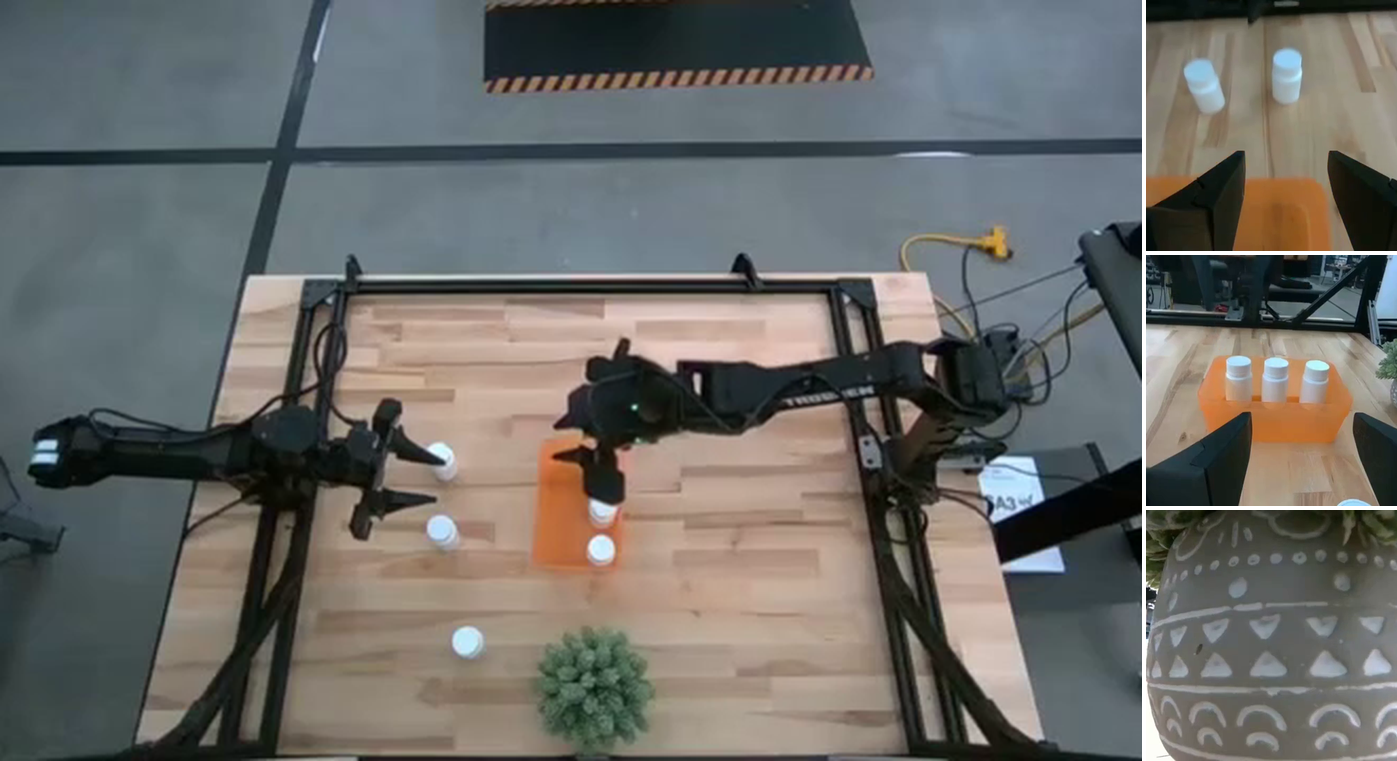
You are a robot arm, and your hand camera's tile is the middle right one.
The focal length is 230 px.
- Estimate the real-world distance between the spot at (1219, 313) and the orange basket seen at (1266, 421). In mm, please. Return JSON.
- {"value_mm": 575}
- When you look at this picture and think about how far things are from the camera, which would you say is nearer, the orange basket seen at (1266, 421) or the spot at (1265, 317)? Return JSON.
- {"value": "orange basket seen at (1266, 421)"}
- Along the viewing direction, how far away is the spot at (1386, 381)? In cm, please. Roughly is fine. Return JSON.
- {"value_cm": 46}
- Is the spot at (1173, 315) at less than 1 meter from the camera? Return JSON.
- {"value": true}
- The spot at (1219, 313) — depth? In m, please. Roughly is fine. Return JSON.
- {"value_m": 0.75}
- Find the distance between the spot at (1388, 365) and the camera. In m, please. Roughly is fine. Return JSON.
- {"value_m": 0.35}
